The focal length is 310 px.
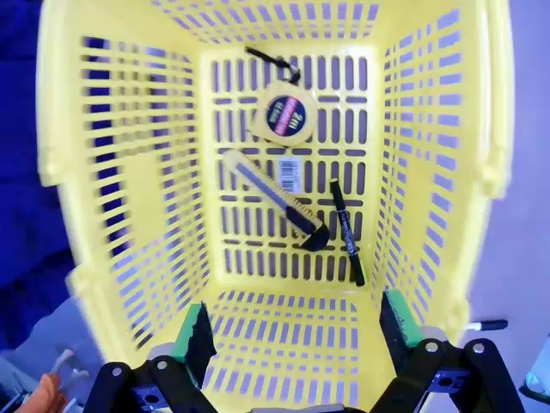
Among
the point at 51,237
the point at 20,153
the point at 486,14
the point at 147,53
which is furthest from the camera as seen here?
the point at 51,237

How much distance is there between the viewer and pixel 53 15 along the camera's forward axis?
129mm

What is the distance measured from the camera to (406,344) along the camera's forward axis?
98 millimetres

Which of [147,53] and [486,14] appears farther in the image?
[147,53]

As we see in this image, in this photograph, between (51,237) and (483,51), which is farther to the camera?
(51,237)

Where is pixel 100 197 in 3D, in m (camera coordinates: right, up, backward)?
(-0.125, 0.008, -0.201)

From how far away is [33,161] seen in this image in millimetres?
302

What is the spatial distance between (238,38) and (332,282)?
0.943ft

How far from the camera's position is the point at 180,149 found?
11.48 inches

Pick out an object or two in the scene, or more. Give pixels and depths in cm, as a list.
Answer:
- black marker (345,233): 32.5 cm
- basket (130,172): 22.7 cm
- yellow utility knife (271,194): 32.5 cm
- tape measure (285,116): 28.7 cm

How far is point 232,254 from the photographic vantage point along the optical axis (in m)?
0.372

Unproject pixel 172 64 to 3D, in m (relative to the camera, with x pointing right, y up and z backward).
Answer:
(-0.094, 0.135, -0.257)

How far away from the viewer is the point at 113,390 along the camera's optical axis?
0.079 metres

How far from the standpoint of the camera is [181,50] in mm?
266

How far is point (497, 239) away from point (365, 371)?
0.749 ft

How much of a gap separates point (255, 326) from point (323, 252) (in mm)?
113

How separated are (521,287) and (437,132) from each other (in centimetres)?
32.5

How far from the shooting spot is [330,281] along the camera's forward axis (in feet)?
1.183
